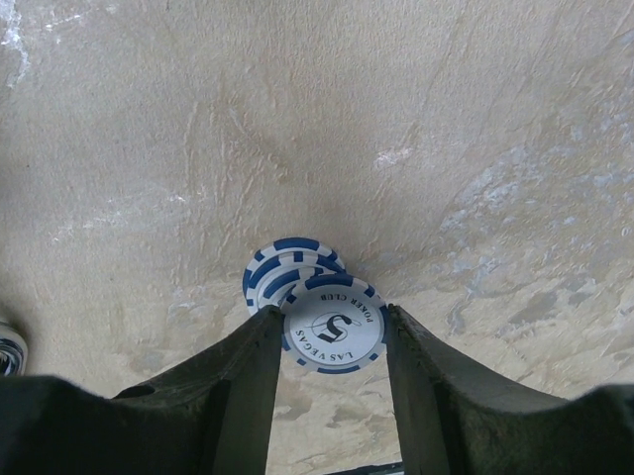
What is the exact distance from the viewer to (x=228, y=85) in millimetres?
130

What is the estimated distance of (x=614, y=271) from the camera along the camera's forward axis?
0.576 ft

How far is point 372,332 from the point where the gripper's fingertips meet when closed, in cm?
1.5

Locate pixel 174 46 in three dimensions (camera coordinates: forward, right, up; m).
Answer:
(0.124, -0.040, 0.054)

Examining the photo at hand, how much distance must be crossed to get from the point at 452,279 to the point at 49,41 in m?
0.15

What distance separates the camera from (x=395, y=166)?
0.15 meters

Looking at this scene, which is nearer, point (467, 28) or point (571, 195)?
point (467, 28)

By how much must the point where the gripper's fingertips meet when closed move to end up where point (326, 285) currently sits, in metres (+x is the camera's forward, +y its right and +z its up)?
(-0.004, -0.002, 0.012)

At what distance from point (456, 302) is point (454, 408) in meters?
0.12

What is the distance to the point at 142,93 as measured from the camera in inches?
5.10

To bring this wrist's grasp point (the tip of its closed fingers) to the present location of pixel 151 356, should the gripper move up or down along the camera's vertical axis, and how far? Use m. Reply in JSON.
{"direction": "down", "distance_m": 0.022}

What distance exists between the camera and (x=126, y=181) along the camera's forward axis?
0.469ft

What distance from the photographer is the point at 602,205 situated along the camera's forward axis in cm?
15.9

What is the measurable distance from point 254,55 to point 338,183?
0.05 m

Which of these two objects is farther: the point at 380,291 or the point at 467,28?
the point at 380,291

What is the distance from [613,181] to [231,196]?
5.49 inches

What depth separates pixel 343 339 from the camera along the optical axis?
151 mm

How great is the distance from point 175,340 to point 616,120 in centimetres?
18.4

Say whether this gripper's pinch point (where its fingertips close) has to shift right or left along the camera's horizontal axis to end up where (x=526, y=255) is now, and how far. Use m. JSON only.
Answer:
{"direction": "right", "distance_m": 0.079}

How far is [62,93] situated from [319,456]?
201 millimetres

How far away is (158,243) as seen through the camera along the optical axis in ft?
0.51

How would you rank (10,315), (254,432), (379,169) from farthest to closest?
(10,315)
(379,169)
(254,432)

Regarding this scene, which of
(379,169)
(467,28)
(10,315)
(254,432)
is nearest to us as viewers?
(254,432)

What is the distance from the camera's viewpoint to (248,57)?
0.13 m

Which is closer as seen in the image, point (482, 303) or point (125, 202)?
point (125, 202)

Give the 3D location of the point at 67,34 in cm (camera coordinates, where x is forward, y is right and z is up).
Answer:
(12.1, -6.8, 5.6)

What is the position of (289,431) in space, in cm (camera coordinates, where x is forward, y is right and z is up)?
(21.4, -1.3, -9.7)
